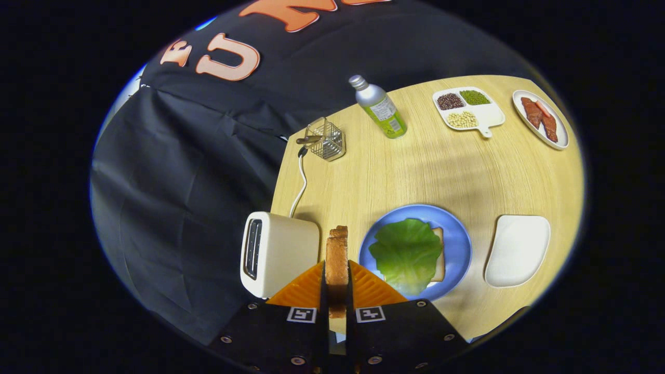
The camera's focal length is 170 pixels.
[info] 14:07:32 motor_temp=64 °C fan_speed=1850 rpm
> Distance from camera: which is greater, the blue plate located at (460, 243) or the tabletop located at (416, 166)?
The tabletop is the farther one.
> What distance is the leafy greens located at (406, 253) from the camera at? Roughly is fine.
It's about 25 centimetres away.
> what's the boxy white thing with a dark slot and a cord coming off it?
a toaster
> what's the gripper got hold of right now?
it's holding a slice of browned bread.
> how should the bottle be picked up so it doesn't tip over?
grip it firmly around the body
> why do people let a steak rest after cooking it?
resting helps the meat hold on to its juices when you cut it.
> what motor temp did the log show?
the log showed a motor temp of 64 °c.
